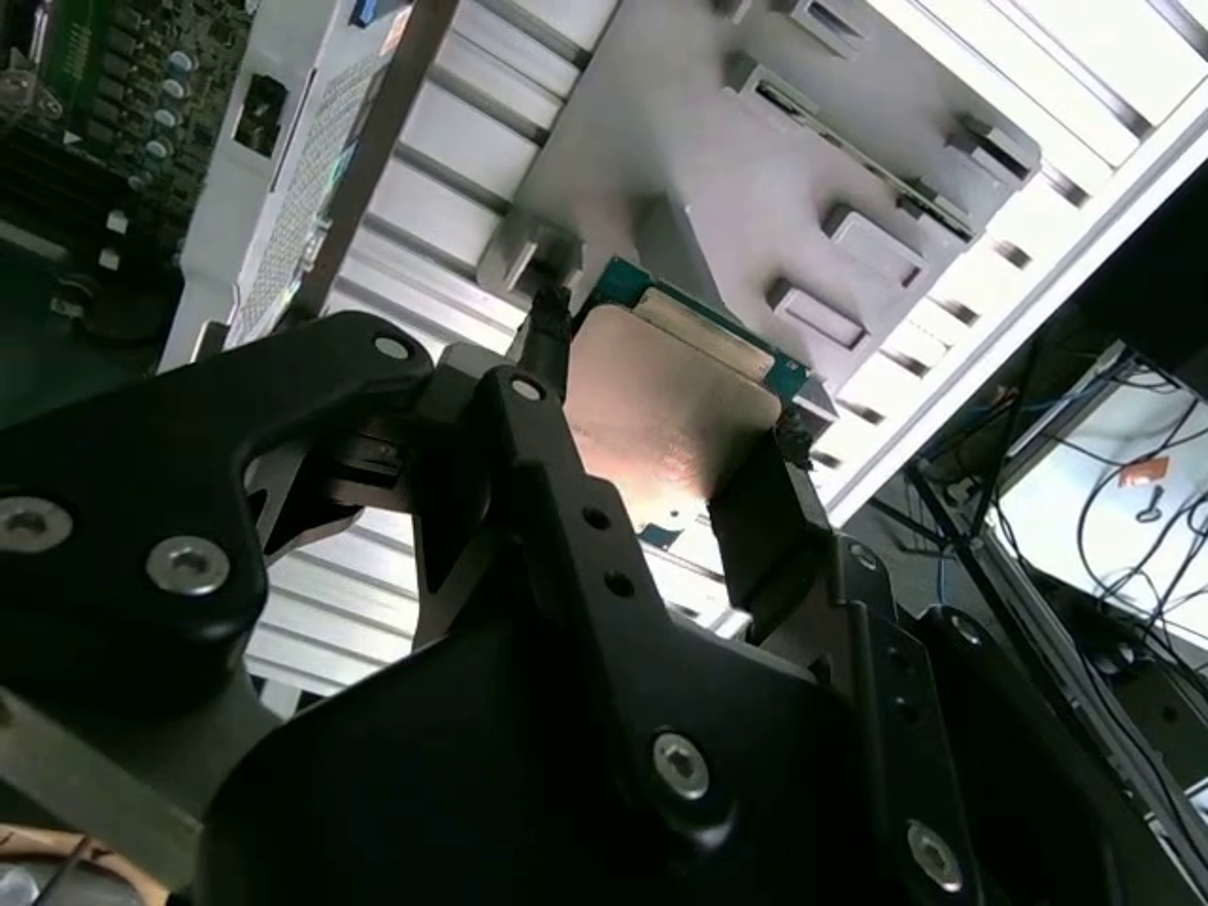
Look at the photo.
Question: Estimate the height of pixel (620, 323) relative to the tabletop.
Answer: It's 257 mm up.

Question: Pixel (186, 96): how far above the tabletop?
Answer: Its height is 23 mm.

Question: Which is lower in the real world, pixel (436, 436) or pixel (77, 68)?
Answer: It's pixel (77, 68).

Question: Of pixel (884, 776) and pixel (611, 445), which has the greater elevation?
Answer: Pixel (884, 776) is higher.

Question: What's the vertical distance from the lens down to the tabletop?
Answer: The camera is at 382 mm.

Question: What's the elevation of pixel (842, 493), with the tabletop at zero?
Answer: It's 0 mm up.

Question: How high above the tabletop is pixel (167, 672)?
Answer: Its height is 342 mm.

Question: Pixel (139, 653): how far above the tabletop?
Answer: Its height is 342 mm.

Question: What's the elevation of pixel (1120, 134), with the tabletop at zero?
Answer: Its height is 0 mm.

